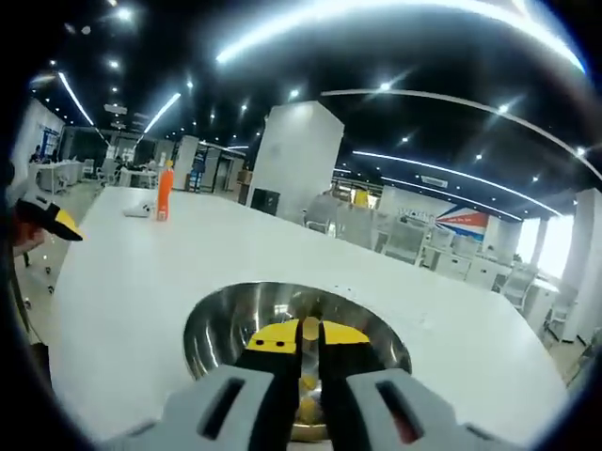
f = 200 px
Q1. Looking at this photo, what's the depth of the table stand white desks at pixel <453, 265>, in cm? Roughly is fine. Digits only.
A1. 176

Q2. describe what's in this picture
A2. A gripper is positioned over a shiny metal bowl on a long white table, with an orange bottle further back and an open office with pillars and desks behind.

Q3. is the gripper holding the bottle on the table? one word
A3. No

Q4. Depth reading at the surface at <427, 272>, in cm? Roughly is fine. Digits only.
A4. 82

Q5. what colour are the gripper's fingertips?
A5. yellow and black

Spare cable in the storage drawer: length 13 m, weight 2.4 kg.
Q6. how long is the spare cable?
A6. The spare cable is 13 m long.

